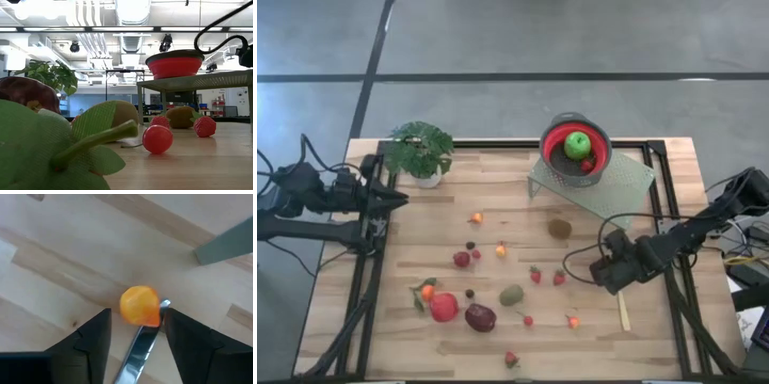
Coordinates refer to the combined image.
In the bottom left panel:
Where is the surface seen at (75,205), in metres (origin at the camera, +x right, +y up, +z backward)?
(-0.043, 0.069, -0.141)

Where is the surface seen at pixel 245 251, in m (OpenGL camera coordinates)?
(0.061, 0.019, -0.087)

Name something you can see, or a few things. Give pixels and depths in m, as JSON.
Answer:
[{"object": "small orange fruit", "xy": [138, 304], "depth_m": 0.119}, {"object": "knife blade", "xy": [141, 344], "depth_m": 0.141}]

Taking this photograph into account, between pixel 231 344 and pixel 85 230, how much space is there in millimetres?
128

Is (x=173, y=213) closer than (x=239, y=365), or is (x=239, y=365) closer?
(x=239, y=365)

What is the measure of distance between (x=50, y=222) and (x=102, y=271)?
0.198 feet

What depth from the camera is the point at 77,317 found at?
0.143 meters

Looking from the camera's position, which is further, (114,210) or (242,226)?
(114,210)

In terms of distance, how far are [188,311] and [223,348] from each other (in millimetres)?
84

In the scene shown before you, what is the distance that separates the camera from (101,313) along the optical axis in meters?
0.097

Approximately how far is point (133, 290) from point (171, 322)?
0.039 m

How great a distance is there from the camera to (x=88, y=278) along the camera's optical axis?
14.2cm

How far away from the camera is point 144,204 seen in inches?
5.53

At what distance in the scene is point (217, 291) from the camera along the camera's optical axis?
0.140 metres

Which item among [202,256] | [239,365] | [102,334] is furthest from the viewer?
[202,256]

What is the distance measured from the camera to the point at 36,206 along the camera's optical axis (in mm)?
142

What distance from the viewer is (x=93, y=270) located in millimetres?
142

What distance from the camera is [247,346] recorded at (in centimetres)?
6.1
